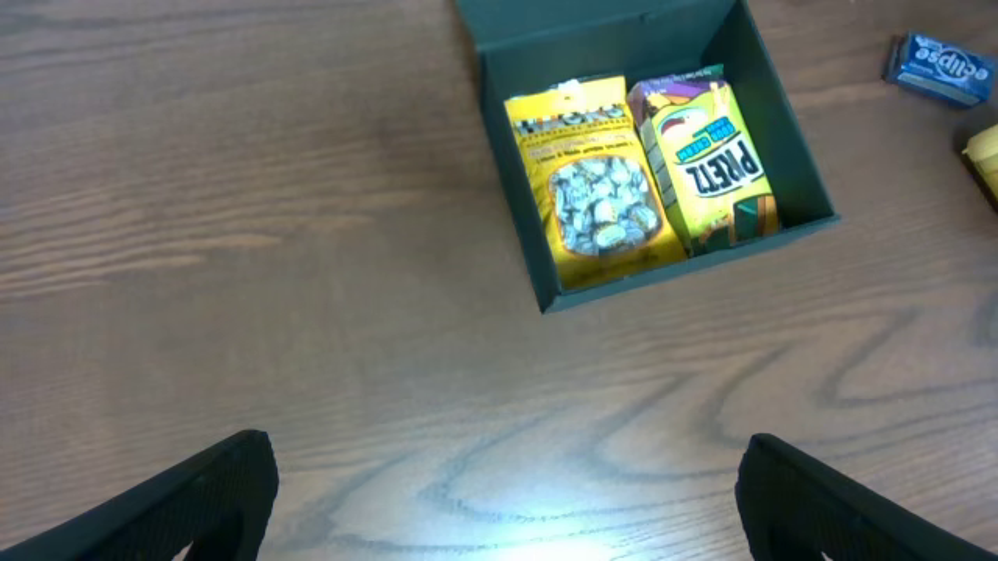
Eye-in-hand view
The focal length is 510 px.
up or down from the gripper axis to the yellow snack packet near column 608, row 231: Down.
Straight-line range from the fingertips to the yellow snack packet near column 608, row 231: 30 cm.
